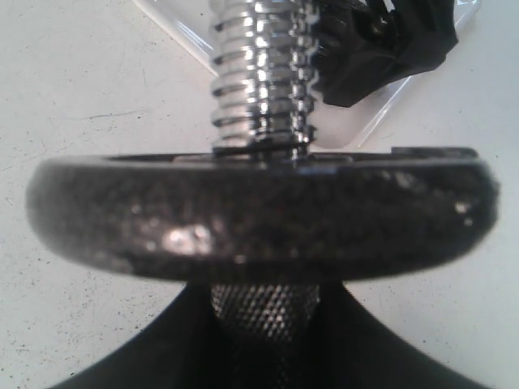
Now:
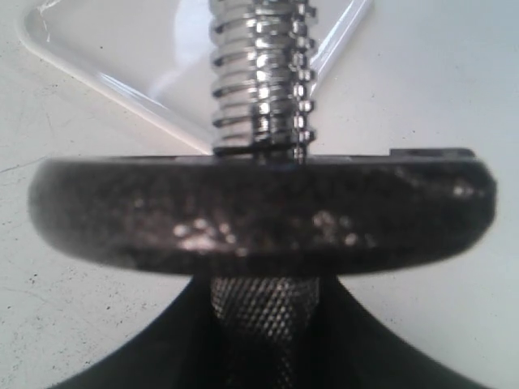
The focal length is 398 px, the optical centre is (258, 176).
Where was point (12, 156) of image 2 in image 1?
[107, 104]
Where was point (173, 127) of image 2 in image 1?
hidden
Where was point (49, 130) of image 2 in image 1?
[143, 85]
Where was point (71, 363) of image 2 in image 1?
[135, 313]
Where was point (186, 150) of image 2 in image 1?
hidden
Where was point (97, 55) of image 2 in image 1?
[197, 21]
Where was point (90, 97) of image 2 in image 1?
[185, 61]
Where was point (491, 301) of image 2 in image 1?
out of view
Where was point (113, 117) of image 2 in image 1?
[203, 84]
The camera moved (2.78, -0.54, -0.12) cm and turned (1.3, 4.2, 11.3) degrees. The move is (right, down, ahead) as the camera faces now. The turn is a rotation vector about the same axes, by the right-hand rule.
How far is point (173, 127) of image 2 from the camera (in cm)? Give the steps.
In image 1: hidden, so can't triangulate
Estimated depth: about 25.4 cm
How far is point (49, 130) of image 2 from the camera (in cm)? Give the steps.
In image 1: (143, 85)
Lens distortion: small
Without the rotation = (143, 85) rotated by (-1.3, -4.2, -11.3) degrees = (96, 120)
Disparity in x = 96 - 49 = 47 px
Pixels from centre = 96 - 258 = -162 px
Depth = (focal length * move right - pixels from centre * move ahead) / disparity = (398 * 2.78 - (-162) * (-0.12)) / 47 = (1106.44 - 19.44) / 47 = 1087 / 47 = 23.1 cm
